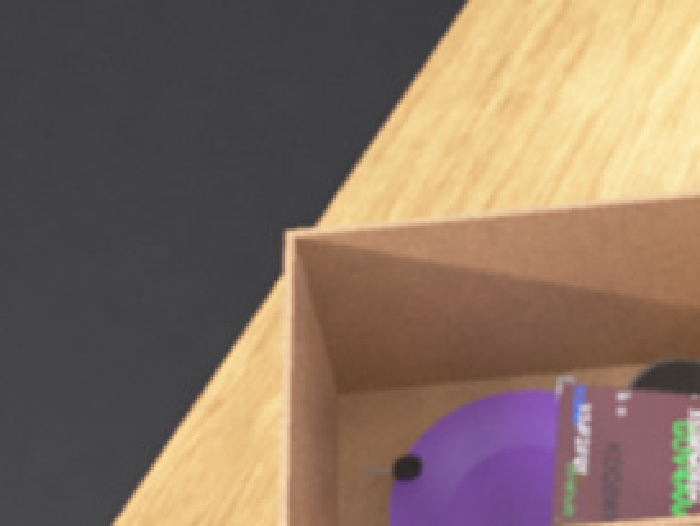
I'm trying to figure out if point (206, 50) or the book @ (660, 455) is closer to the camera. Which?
the book @ (660, 455)
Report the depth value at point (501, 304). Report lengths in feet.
around 4.0 ft
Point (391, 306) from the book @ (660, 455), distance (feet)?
around 0.9 ft
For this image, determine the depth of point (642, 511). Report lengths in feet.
around 3.5 ft
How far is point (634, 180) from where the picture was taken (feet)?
around 4.7 ft
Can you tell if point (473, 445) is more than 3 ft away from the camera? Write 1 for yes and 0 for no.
1
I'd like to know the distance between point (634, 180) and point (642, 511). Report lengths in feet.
around 1.5 ft
